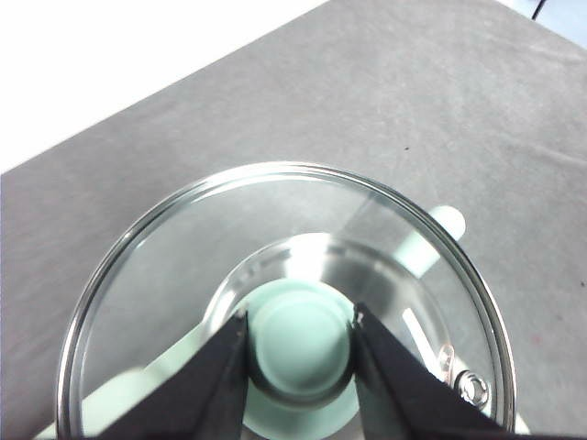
what is distance of point [225, 96] to the camera
Give it in meters. A rough figure will do. Answer in JSON.
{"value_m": 0.56}
Measure point [396, 390] to the mint-green knob at [302, 338], straight line. Give it in meters. A rough figure will do. Answer in JSON.
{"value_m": 0.03}
How far is the mint-green knob at [302, 338] from me, looking through this camera, in meters? A rough figure will do. Answer in JSON.
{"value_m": 0.11}
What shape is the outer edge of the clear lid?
Round, like a circle
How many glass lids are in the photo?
There is one glass lid.
Depth estimate for point [147, 232], please. Give it in meters. A rough figure will do. Answer in JSON.
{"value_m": 0.16}
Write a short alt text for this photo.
A gripper holds a clear glass lid by its pale green knob above a dark grey surface.
